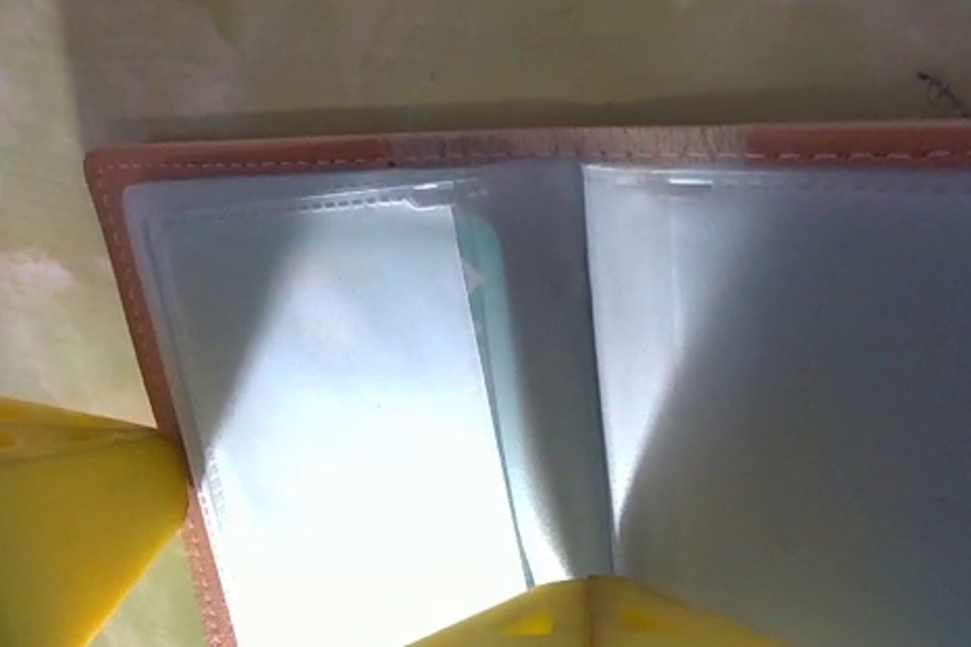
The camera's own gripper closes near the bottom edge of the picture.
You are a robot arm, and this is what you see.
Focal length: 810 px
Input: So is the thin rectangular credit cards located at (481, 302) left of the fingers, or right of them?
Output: left
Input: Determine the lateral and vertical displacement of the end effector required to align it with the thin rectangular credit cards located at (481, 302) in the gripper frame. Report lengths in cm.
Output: left: 1.2, up: 3.4
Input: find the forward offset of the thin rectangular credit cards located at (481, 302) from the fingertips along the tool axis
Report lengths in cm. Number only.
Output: 1.4
